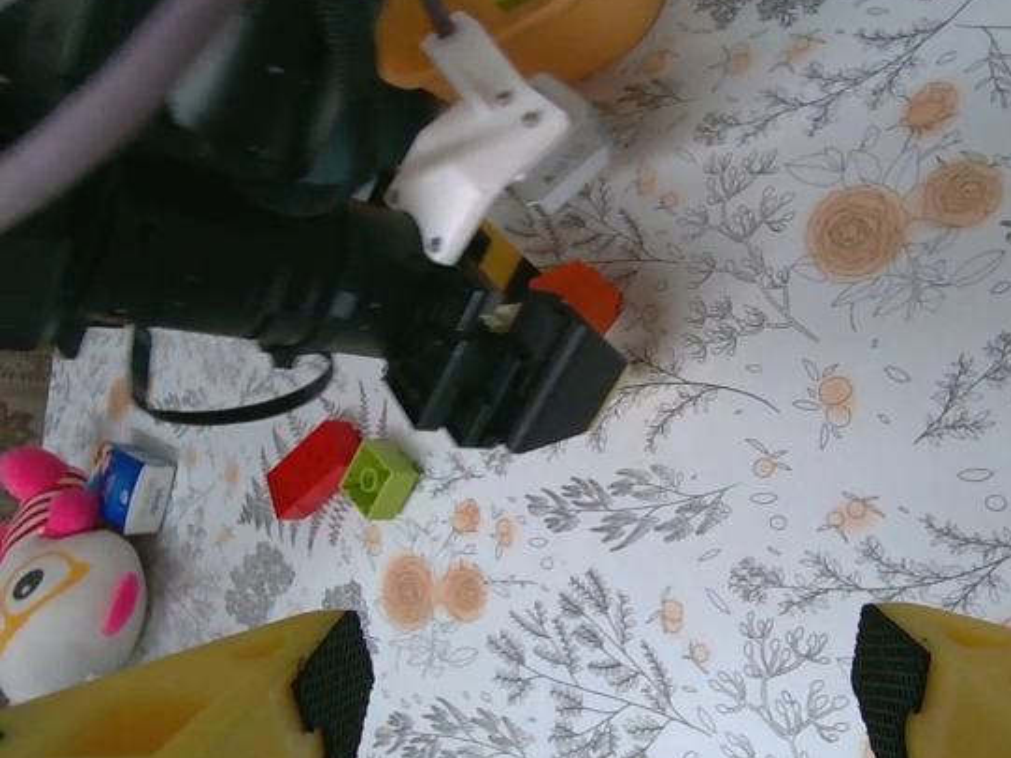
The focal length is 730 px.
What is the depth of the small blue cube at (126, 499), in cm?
51.7
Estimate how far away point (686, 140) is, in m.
0.35
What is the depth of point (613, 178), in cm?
36.6
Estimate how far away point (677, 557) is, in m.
0.31
